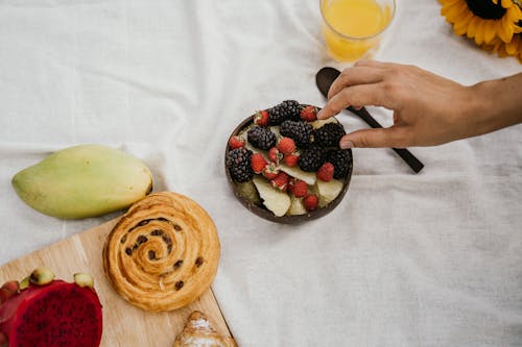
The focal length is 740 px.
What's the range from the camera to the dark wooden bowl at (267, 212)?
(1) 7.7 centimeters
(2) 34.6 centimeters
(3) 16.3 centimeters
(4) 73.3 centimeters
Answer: 4
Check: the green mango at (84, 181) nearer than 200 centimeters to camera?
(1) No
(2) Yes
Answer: 2
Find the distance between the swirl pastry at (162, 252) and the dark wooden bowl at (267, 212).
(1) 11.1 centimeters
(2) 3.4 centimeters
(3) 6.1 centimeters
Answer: 1
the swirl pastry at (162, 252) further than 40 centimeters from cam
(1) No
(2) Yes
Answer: 2
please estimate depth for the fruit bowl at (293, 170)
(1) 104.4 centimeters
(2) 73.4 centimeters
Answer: 2
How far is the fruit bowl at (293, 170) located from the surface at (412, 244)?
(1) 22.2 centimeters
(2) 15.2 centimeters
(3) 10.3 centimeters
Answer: 2
